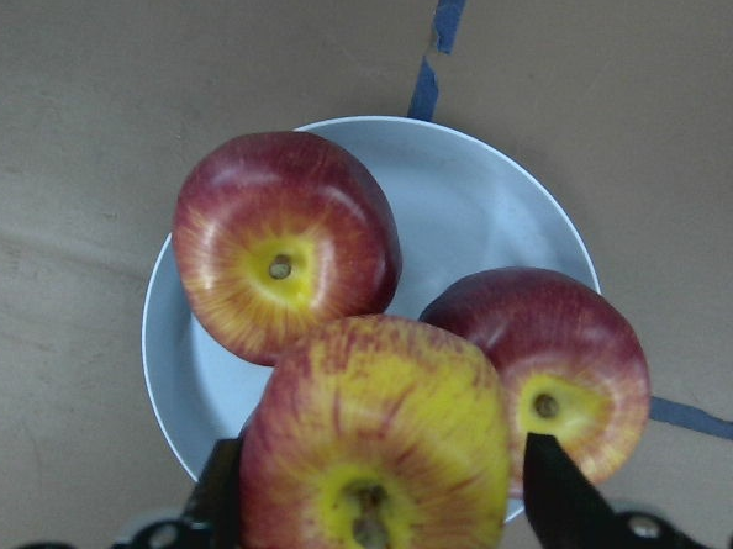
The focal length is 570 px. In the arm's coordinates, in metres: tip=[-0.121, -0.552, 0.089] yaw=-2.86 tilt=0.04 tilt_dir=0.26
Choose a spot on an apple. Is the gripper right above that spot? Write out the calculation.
Apple: pixel (375, 438)
Going straight down, the gripper lands at: (384, 463)
Offset right in the image ≈ -0.003 m
Offset up in the image ≈ 0.024 m
Image right, in the arm's axes = (cos(yaw), sin(yaw)) = (cos(-2.86), sin(-2.86)) = (-0.961, -0.278)
Image up, in the arm's axes = (-sin(yaw), cos(yaw)) = (0.278, -0.961)
Move = offset right × image right + offset up × image up = -0.003 × (-0.961, -0.278) + 0.024 × (0.278, -0.961) = (0.010, -0.022) m
New position = tip + move = (-0.121, -0.552) + (0.010, -0.022) = (-0.111, -0.574) m
Distance to move = √(0.010² + (-0.022)²) = 0.024 m
Lined up (within 0.02 m)? 0.024 ≥ 0.02, so no
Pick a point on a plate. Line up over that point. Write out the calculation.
Plate: pixel (474, 191)
Going straight down, the gripper lands at: (384, 463)
Offset right in the image ≈ 0.039 m
Offset up in the image ≈ 0.076 m
Image right, in the arm's axes = (cos(yaw), sin(yaw)) = (cos(-2.86), sin(-2.86)) = (-0.961, -0.278)
Image up, in the arm's axes = (-sin(yaw), cos(yaw)) = (0.278, -0.961)
Move = offset right × image right + offset up × image up = 0.039 × (-0.961, -0.278) + 0.076 × (0.278, -0.961) = (-0.016, -0.084) m
New position = tip + move = (-0.121, -0.552) + (-0.016, -0.084) = (-0.137, -0.636) m
Distance to move = √((-0.016)² + (-0.084)²) = 0.086 m
Lined up before the move (within 0.02 m)? 0.086 ≥ 0.02, so no
